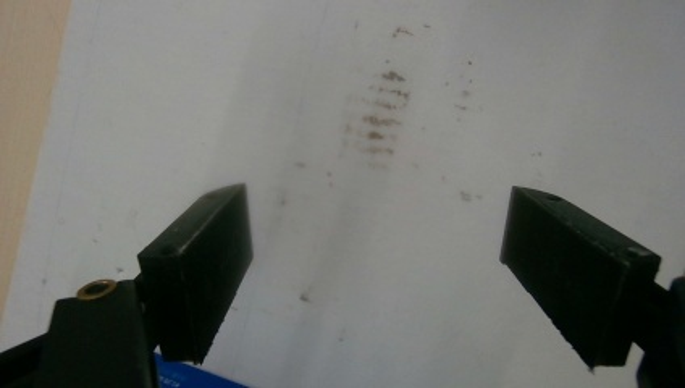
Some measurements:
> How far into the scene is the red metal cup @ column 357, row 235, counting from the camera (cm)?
I'd need a view that shows the red metal cup, and this one doesn't.
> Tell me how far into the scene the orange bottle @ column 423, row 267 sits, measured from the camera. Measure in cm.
No orange bottle in view, so I can't say.
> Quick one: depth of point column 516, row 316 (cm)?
25.9 cm
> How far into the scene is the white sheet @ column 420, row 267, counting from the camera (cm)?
26.3 cm
